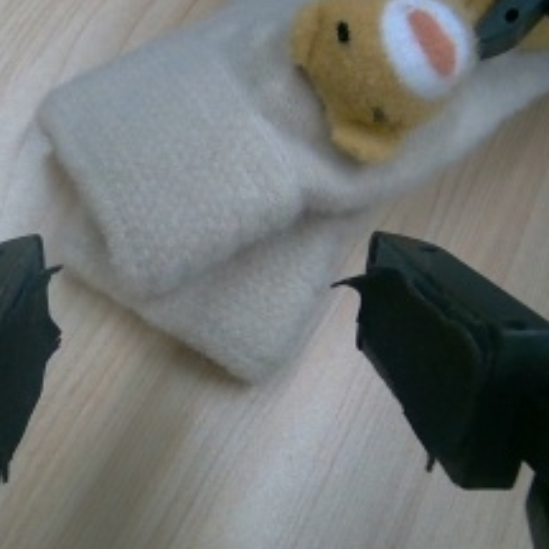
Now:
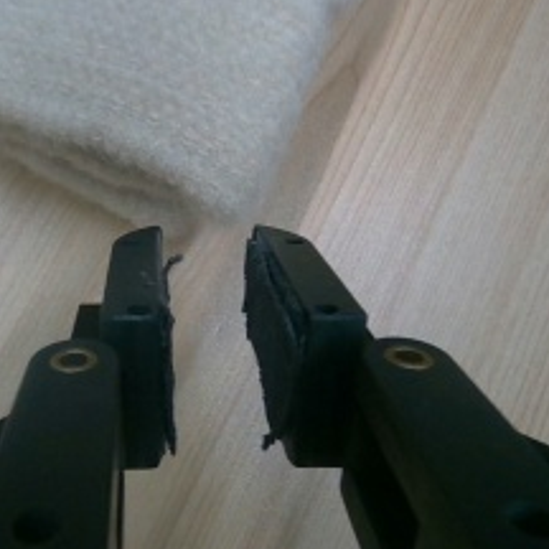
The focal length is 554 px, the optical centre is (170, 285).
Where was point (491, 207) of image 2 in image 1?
hidden
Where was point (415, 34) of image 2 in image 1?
[446, 219]
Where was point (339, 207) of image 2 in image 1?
hidden
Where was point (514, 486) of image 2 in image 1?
on the gripper
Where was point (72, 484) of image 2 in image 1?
on the gripper
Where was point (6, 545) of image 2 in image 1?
on the gripper
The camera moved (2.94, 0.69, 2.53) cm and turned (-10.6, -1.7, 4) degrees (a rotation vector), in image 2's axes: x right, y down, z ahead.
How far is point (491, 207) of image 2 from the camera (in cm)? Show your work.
Same point in image 1: hidden, so can't triangulate
Depth by eye ≈ 14.9 cm
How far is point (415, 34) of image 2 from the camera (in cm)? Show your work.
Same point in image 1: (446, 219)
Lens distortion: small
Corrected for the turn = (446, 219) rotated by (10.6, 1.7, -4) degrees = (470, 88)
Shift in x = 470 − 415 = 55 px
Pixels from centre = 470 − 170 = 300 px
Depth = (focal length × move right − pixels from centre × move ahead) / shift = (554 × 2.94 − 300 × 2.53) / 55 = (1628.76 − 759) / 55 = 869.76 / 55 = 15.8 cm
